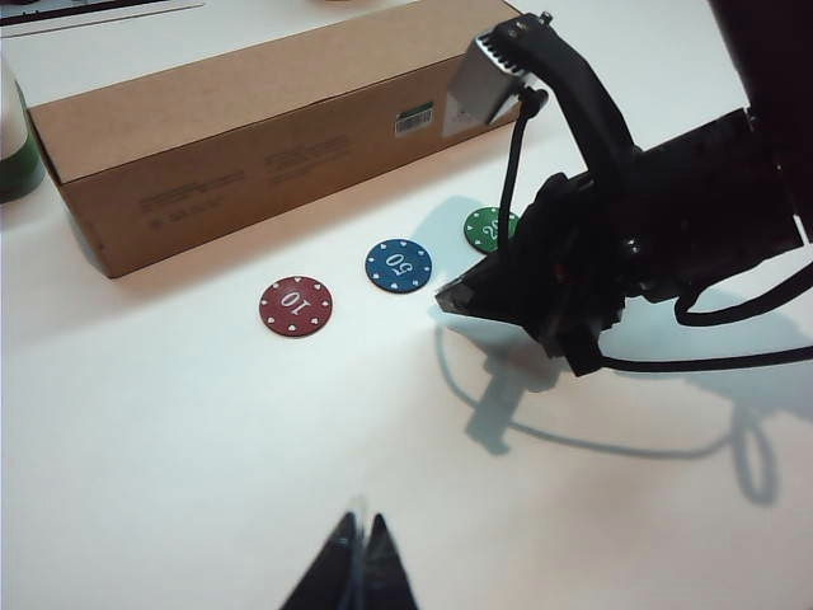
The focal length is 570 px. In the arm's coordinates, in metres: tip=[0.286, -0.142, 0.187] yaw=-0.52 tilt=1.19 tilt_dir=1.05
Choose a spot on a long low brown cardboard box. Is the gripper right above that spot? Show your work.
Long low brown cardboard box: pixel (240, 140)
Spot straight below the gripper: below the picture
Gap right in the picture ≈ -0.083 m
Gap up in the picture ≈ 0.221 m
Picture right, in the arm's axes = (cos(yaw), sin(yaw)) = (cos(-0.52), sin(-0.52)) = (0.868, -0.497)
Picture up, in the arm's axes = (-sin(yaw), cos(yaw)) = (0.497, 0.868)
Move = gap right × picture right + gap up × picture up = -0.083 × (0.868, -0.497) + 0.221 × (0.497, 0.868) = (0.038, 0.233) m
Goal = tip + move = (0.286, -0.142) + (0.038, 0.233) = (0.324, 0.091) m
Length of the move = √(0.038² + 0.233²) = 0.236 m
Lined up (within 0.02 m)? 0.236 ≥ 0.02, so no
